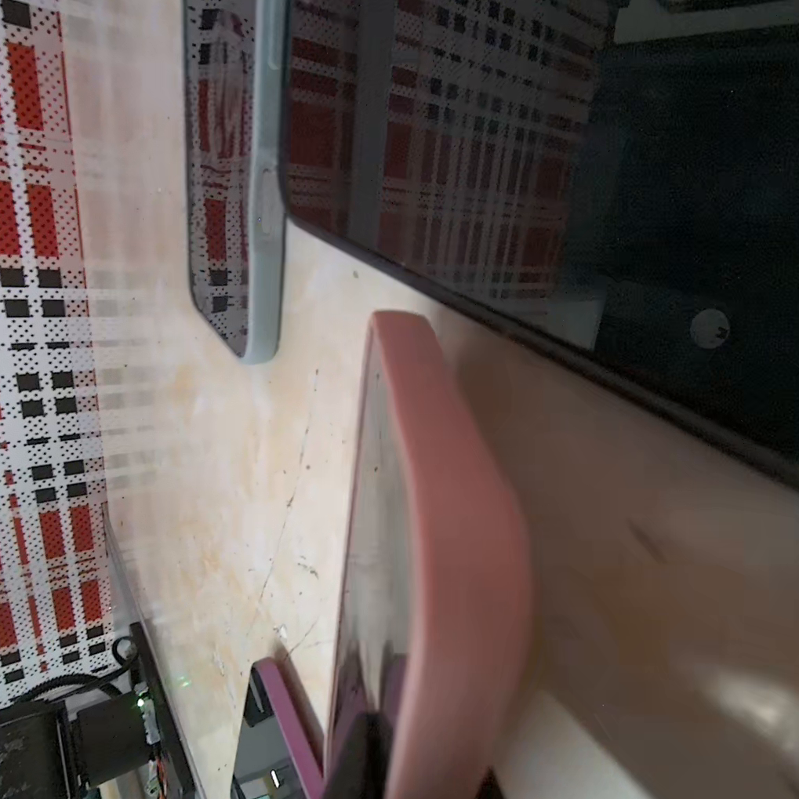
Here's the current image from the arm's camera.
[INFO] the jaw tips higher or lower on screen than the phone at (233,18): lower
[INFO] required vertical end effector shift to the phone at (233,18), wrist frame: 12.3 cm up
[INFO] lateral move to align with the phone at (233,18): 4.7 cm left
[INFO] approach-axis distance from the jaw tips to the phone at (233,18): 12.8 cm
